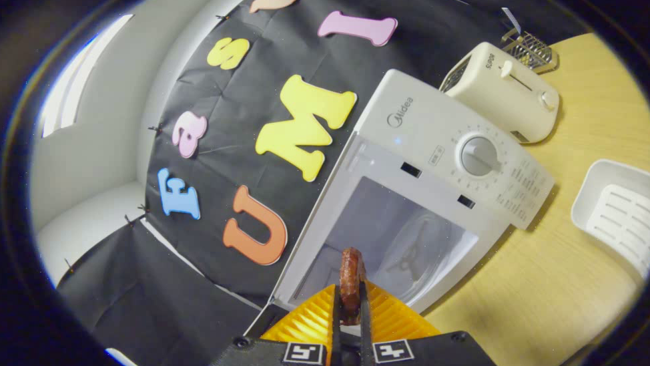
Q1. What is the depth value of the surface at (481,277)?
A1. 20.4 cm

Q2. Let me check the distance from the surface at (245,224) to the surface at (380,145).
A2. 76.6 cm

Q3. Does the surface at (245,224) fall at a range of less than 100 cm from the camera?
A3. yes

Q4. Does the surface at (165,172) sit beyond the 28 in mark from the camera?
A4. yes

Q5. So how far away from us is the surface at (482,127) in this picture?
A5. 16.0 cm

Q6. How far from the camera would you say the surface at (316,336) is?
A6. 7.0 cm

